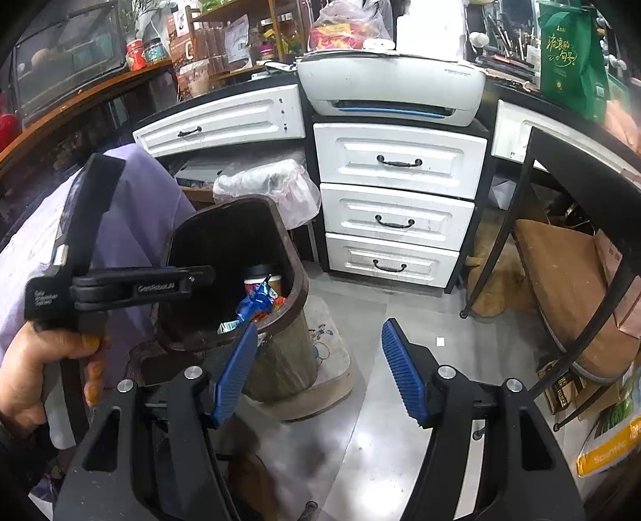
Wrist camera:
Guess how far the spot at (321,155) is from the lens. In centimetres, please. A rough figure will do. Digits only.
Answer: 62
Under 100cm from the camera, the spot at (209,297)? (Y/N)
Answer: Y
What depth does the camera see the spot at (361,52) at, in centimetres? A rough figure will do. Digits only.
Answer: 37
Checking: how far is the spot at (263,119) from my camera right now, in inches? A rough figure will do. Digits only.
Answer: 23
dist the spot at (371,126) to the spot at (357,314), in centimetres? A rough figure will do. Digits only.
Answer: 61
